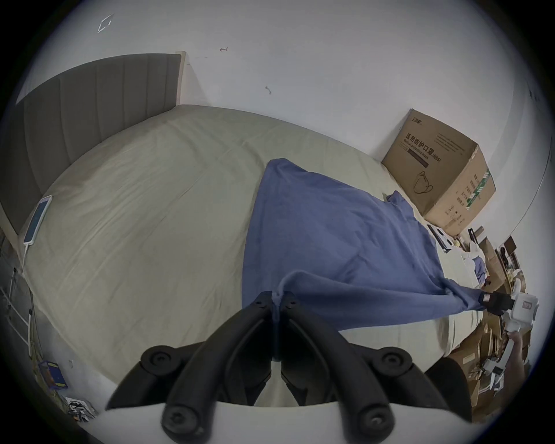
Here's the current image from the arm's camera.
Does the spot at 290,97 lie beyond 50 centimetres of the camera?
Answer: yes
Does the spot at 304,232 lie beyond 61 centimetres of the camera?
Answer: no
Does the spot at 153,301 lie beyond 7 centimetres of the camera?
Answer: yes
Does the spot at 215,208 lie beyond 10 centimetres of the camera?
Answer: yes
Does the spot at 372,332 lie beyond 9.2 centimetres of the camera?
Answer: yes
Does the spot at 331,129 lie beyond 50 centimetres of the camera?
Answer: yes
